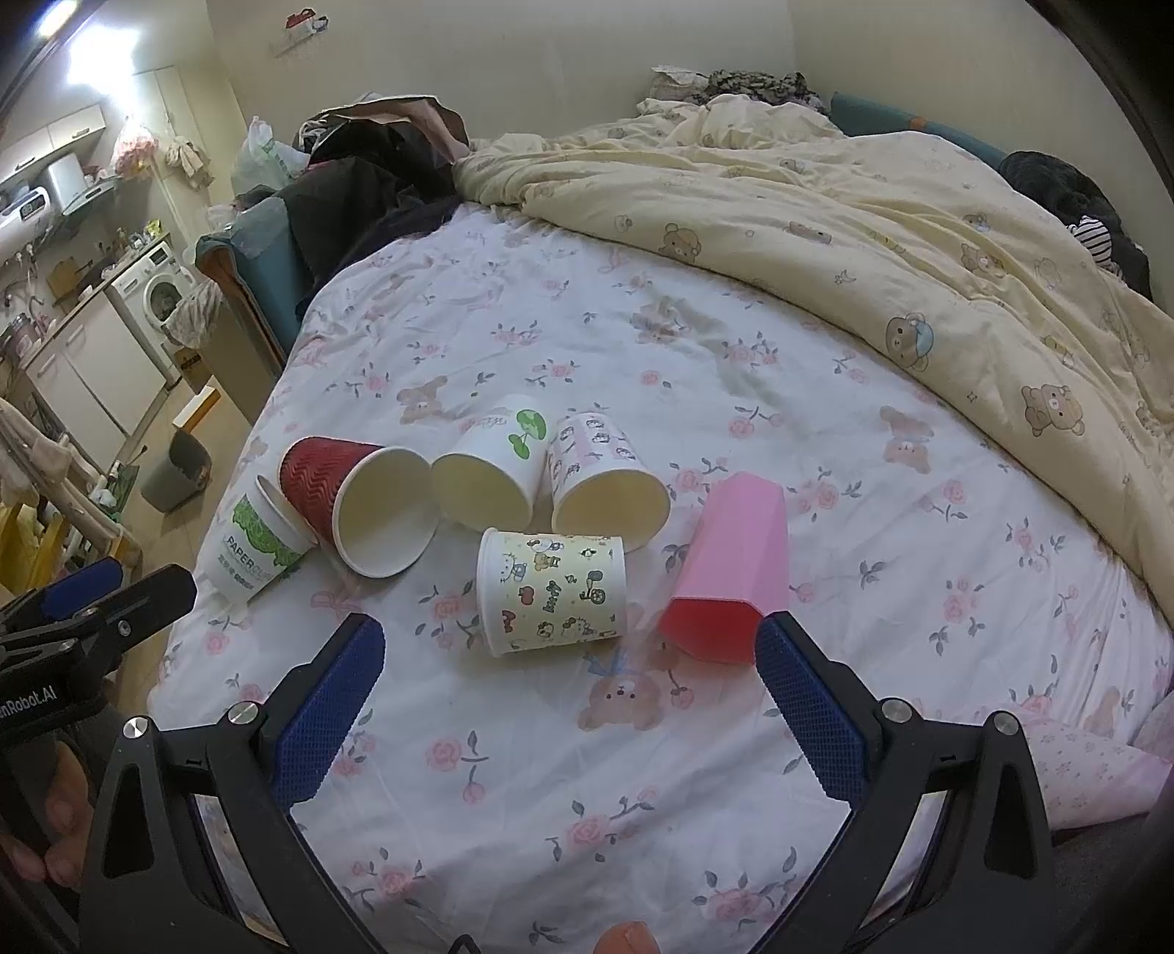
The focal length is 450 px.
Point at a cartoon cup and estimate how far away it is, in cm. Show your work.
Position in the image: (551, 595)
Opposite edges: (476, 592), (625, 592)
Apparent span = 625 - 476 = 149 px
True span ~ 7.1 cm
Depth = focal length * true span / apparent span = 450 * 7.1 / 149 = 21.4 cm
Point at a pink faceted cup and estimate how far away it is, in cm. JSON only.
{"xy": [727, 558], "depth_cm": 20.8}
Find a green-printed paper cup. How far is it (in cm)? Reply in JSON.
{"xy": [254, 544], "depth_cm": 26.2}
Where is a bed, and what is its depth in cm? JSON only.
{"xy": [734, 353], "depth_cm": 37.0}
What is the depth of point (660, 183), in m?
0.493
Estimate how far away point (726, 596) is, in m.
0.188
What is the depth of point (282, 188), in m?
0.532
